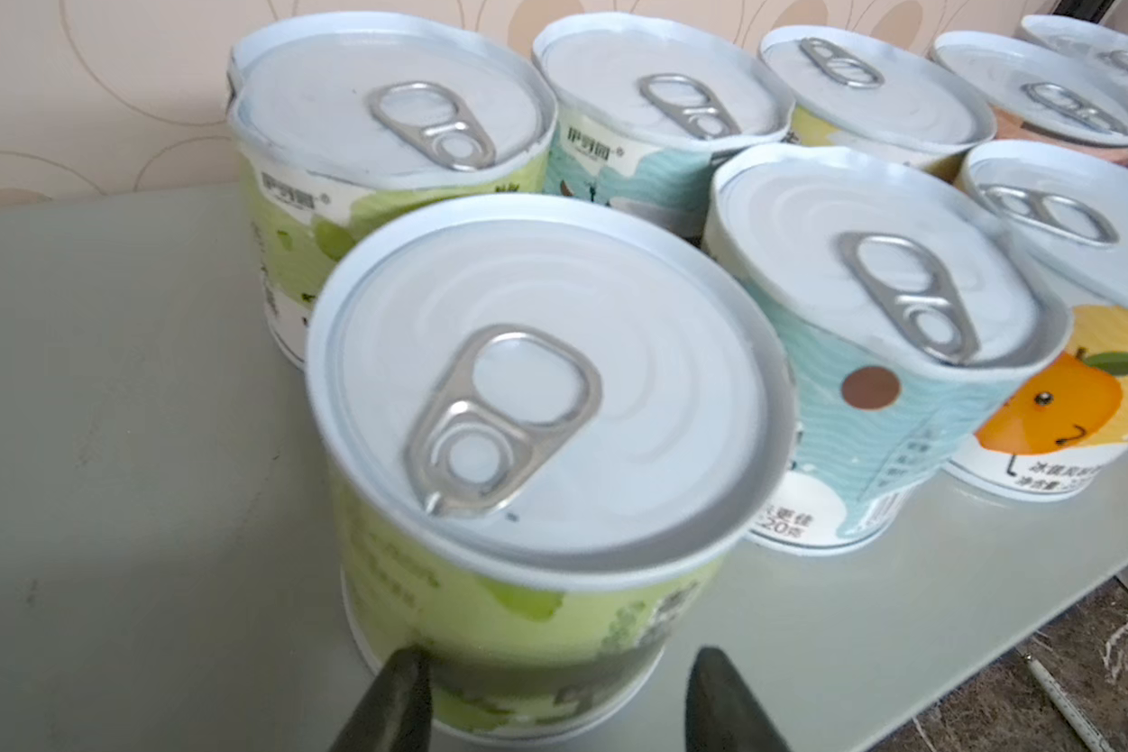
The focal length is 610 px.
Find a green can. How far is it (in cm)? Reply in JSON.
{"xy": [386, 112], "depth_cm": 13.4}
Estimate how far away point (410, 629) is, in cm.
8.6
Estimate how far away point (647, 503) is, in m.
0.075
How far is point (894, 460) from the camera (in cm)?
12.2
